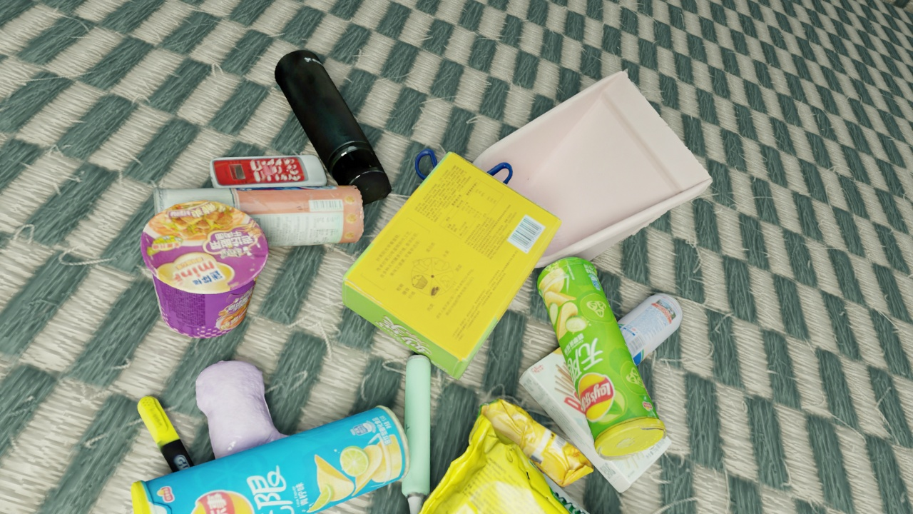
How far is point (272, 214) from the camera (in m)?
0.68
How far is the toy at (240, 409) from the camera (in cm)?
58.8
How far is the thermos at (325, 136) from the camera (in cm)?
86.9
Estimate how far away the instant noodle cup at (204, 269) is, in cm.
63.3
